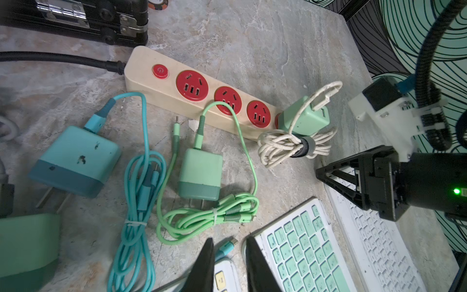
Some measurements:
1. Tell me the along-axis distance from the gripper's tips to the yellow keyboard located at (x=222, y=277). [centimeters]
About 3.3 centimeters, forward only.
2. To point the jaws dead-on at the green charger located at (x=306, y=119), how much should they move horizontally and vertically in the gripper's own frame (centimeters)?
Go 8.5 centimeters right and 3.3 centimeters up.
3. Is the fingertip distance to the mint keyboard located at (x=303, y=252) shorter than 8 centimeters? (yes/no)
no
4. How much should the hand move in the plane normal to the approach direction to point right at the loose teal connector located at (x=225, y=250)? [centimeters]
Move 0.5 centimeters left and 8.1 centimeters down.
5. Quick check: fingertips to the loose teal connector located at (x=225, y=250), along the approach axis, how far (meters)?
Around 0.048 meters to go.
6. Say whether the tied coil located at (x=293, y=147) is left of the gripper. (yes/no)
no
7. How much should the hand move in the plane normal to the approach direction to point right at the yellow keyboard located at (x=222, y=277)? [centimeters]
Go 0.8 centimeters left and 10.0 centimeters down.
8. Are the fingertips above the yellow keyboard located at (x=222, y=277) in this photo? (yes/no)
Yes.
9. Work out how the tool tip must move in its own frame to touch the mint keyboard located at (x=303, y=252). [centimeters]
Move the gripper 9.7 centimeters right, 12.5 centimeters down and 7.3 centimeters forward.
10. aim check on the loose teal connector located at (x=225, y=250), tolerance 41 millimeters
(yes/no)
no
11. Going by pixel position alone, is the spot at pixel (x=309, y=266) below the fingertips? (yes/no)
Yes.
